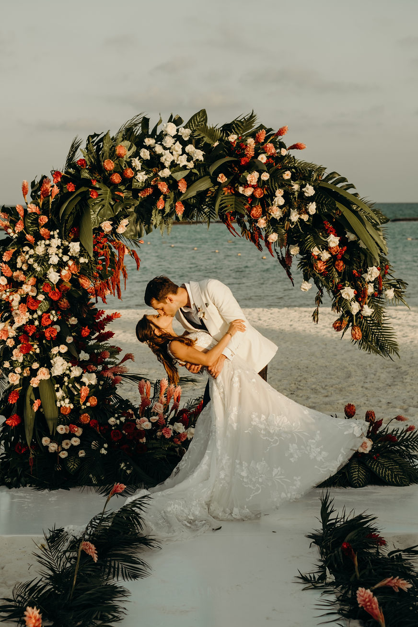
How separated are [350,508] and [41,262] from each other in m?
3.00

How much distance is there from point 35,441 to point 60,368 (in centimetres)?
68

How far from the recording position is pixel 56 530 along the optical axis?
406 cm

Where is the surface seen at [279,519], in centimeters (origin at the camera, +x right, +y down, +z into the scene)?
(50, 146, 433)

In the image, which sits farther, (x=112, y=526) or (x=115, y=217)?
(x=115, y=217)

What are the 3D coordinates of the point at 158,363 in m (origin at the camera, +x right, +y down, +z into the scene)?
(-0.88, 0.89, 10.92)

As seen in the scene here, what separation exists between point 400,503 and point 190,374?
5.83 m

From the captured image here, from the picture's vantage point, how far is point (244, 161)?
484 cm

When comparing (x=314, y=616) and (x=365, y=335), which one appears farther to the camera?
(x=365, y=335)

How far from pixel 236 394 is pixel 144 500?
3.31 feet

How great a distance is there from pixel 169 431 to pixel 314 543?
1.77m

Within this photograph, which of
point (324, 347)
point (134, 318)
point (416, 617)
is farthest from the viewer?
point (134, 318)

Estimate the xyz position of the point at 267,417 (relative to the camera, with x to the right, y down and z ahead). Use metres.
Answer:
(0.44, 0.77, 4.61)

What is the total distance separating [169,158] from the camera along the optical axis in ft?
15.8

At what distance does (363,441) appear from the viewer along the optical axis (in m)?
4.86

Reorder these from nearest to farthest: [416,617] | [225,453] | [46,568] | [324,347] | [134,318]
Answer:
[416,617], [46,568], [225,453], [324,347], [134,318]

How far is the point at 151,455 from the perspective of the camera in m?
5.21

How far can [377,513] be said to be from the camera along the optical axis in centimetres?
445

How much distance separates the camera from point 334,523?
400 cm

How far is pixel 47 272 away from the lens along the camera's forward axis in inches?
190

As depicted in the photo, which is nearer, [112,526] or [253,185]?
[112,526]

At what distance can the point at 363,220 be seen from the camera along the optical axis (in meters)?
4.83

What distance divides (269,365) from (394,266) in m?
22.3
